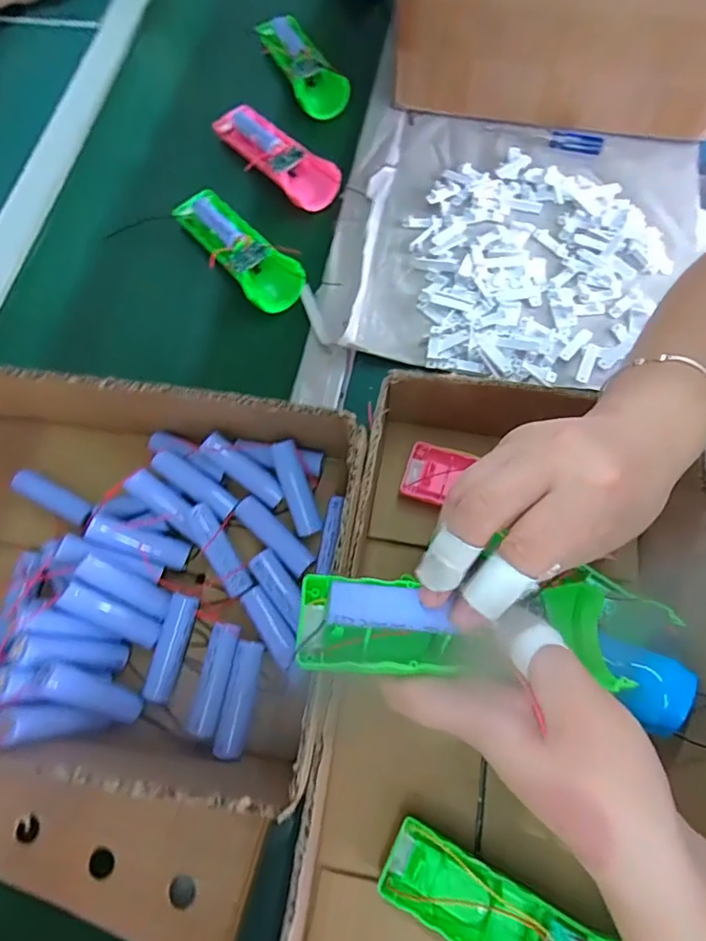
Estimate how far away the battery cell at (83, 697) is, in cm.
30.6
